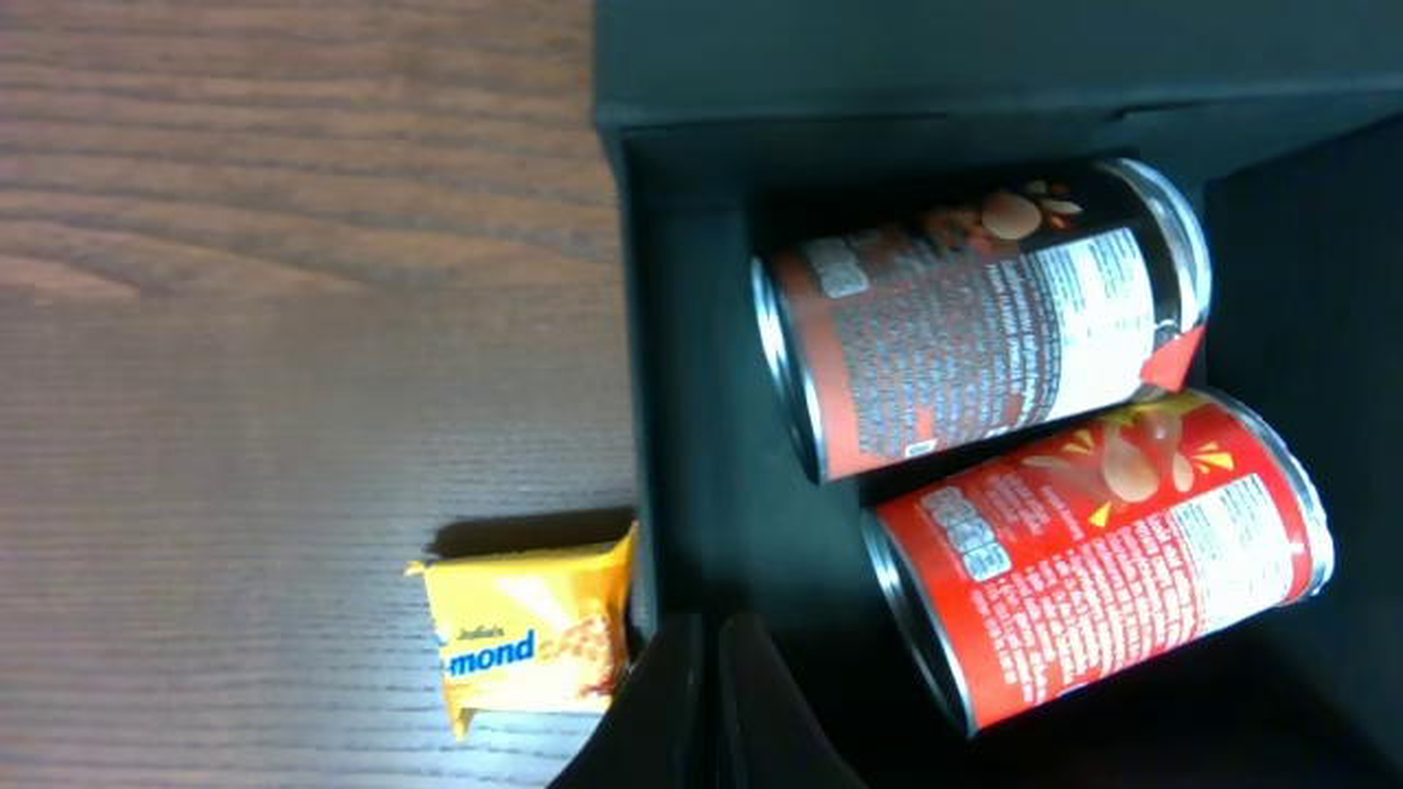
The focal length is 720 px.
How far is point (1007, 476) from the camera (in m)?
0.19
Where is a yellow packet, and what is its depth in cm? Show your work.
Position in the image: (529, 605)
Edges: (441, 649), (623, 618)
Span in pixels = sqrt((623 - 441)**2 + (649 - 618)**2) = 185 px
Actual span ~ 5.6 cm
Distance from the camera = focal length * actual span / span in pixels = 720 * 5.6 / 185 = 21.8 cm
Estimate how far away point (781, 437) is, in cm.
24.1
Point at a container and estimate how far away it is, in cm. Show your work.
Position in the image: (1000, 314)
Edges: (960, 204), (1019, 426)
Span in pixels = sqrt((1019 - 960)**2 + (426 - 204)**2) = 230 px
Actual span ~ 5.9 cm
Distance from the camera = focal length * actual span / span in pixels = 720 * 5.9 / 230 = 18.5 cm
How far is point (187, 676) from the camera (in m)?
0.24
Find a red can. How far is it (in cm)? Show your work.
Position in the image: (1108, 544)
Edges: (902, 630), (1299, 465)
Span in pixels = sqrt((1299 - 902)**2 + (630 - 465)**2) = 430 px
Actual span ~ 11.1 cm
Distance from the camera = focal length * actual span / span in pixels = 720 * 11.1 / 430 = 18.6 cm
